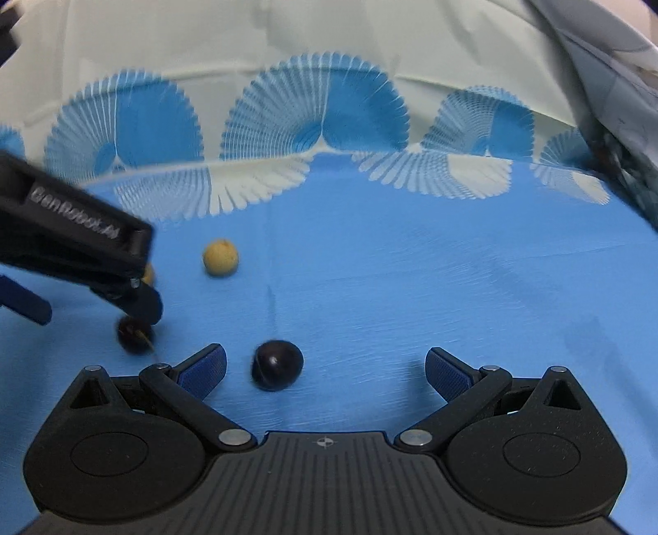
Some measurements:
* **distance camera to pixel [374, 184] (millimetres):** 338
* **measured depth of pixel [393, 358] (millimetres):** 164
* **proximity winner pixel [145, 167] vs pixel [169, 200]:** pixel [169, 200]
